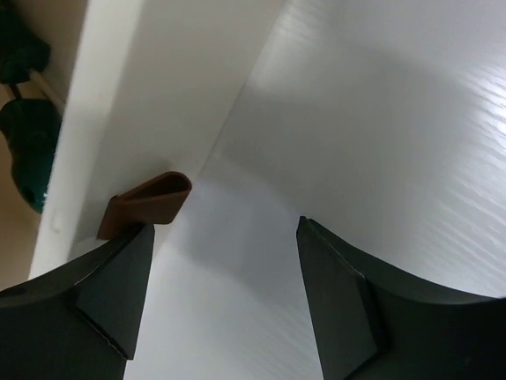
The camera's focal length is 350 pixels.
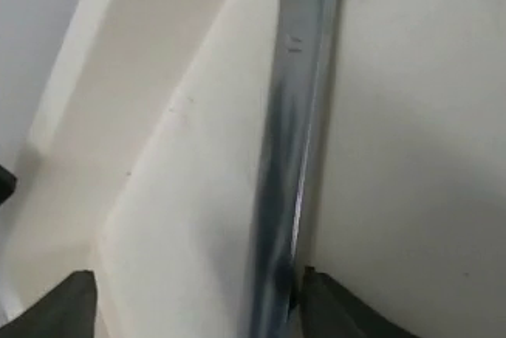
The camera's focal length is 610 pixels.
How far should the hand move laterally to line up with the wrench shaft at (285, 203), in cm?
Right 2.3 centimetres.
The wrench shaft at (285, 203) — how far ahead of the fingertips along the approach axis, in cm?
Approx. 2.2 centimetres.
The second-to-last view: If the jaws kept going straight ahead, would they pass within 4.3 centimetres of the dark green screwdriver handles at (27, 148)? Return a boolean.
False
